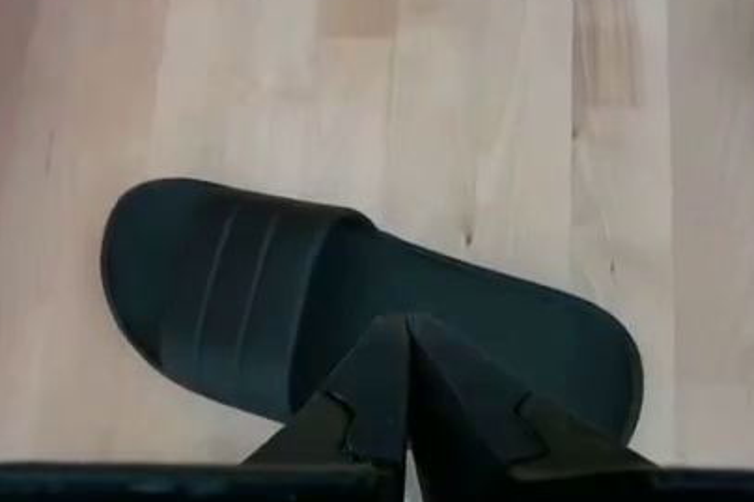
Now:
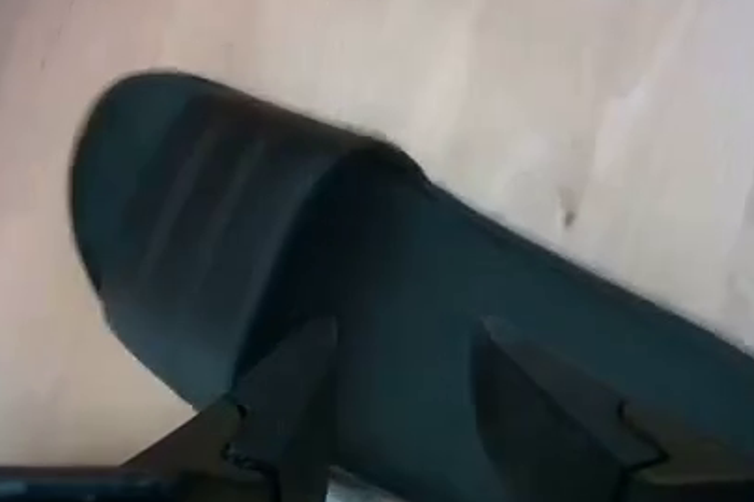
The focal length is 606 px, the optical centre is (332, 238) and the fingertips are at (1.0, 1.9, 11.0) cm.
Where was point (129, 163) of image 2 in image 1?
[155, 252]
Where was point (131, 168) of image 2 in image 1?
[158, 256]
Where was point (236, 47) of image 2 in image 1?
[212, 149]
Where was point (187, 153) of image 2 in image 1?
[216, 238]
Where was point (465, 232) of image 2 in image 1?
[410, 259]
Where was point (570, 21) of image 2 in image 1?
[445, 110]
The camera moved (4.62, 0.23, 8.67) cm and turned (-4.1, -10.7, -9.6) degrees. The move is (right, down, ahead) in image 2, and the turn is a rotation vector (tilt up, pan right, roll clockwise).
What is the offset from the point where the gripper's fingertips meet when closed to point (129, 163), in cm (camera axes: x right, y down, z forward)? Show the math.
Match in image 1: (155, 252)
Lens distortion: small
Without the rotation = (155, 252) rotated by (4.1, 10.7, 9.6) degrees = (276, 189)
Parallax in x = 276 − 129 = 147 px
Pixels from centre = 276 − 332 = -56 px
Depth = (focal length × move right − pixels from centre × move ahead) / parallax = (606 × 4.62 − (-56) × 8.67) / 147 = (2799.72 − (-485.52)) / 147 = 3285.24 / 147 = 22.3 cm
Right of the camera = (x − centre x) × depth / focal length = (129 − 332) × 22.3 / 606 = -7.5 cm
Down from the camera = (y − centre y) × depth / focal length = (163 − 238) × 22.3 / 606 = -2.8 cm
Offset = (right, down, depth) − fingertips = (-7.5, -2.8, 22.3) − (1.0, 1.9, 11.0) = (-8.5, -4.7, 11.3) cm
Between the fingers? no
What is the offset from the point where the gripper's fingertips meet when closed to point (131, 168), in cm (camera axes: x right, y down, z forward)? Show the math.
Match in image 1: (158, 256)
Lens distortion: small
Without the rotation = (158, 256) rotated by (4.1, 10.7, 9.6) degrees = (278, 194)
Parallax in x = 278 − 131 = 147 px
Pixels from centre = 278 − 332 = -54 px
Depth = (focal length × move right − pixels from centre × move ahead) / parallax = (606 × 4.62 − (-54) × 8.67) / 147 = (2799.72 − (-468.18)) / 147 = 3267.9 / 147 = 22.2 cm
Right of the camera = (x − centre x) × depth / focal length = (131 − 332) × 22.2 / 606 = -7.4 cm
Down from the camera = (y − centre y) × depth / focal length = (168 − 238) × 22.2 / 606 = -2.6 cm
Offset = (right, down, depth) − fingertips = (-7.4, -2.6, 22.2) − (1.0, 1.9, 11.0) = (-8.4, -4.5, 11.2) cm
Between the fingers? no
